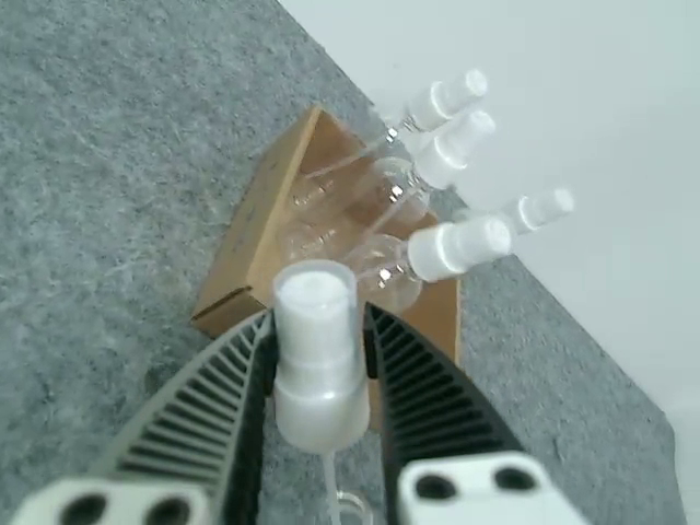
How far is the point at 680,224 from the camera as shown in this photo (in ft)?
1.776

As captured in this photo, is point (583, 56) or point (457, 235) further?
point (583, 56)

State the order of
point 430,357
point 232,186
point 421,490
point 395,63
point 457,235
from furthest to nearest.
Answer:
point 395,63 → point 232,186 → point 457,235 → point 430,357 → point 421,490

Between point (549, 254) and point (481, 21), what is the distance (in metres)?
0.298

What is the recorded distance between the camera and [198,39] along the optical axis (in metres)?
0.365

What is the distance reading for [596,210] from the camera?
560mm

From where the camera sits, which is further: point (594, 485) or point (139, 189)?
point (594, 485)

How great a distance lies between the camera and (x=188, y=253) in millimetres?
293

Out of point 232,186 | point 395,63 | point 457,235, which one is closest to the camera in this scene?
point 457,235

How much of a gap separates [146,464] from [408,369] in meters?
0.054

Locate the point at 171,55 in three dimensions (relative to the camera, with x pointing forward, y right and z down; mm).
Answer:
(338, -119, -146)

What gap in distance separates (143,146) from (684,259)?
0.578m

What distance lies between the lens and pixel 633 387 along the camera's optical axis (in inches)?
27.78

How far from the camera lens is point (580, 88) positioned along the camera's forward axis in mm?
471

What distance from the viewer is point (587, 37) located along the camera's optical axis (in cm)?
44.5

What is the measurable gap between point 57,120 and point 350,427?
233 mm

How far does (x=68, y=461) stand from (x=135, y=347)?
2.30 inches

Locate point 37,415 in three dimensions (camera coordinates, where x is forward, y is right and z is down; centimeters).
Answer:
(20.9, -13.0, 6.1)

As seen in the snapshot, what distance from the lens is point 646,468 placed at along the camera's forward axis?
64.5 cm

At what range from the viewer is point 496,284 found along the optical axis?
57.3 cm

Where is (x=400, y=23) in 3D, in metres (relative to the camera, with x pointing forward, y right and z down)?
(0.465, 0.051, -0.230)

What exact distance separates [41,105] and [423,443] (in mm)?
270

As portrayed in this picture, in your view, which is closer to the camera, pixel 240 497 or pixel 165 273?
pixel 240 497
